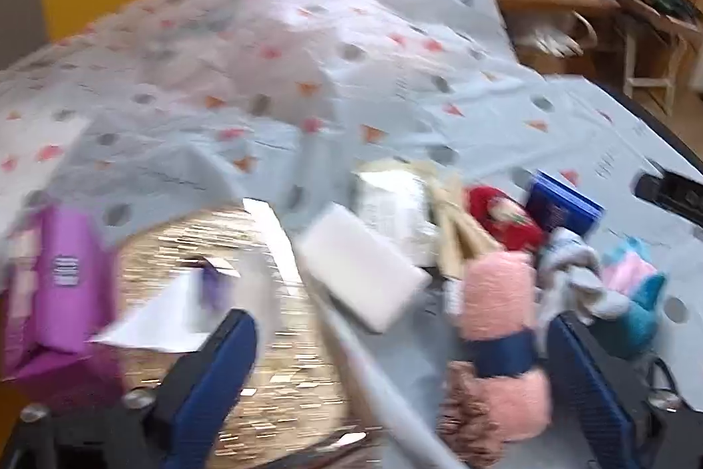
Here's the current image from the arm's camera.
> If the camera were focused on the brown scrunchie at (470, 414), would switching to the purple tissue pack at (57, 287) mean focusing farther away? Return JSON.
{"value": "no"}
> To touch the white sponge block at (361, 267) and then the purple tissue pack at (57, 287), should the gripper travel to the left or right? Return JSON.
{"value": "left"}
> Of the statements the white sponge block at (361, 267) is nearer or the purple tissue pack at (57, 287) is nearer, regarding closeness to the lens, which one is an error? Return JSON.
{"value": "the white sponge block is nearer"}
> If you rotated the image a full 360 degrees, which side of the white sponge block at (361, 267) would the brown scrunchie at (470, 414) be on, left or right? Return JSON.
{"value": "right"}
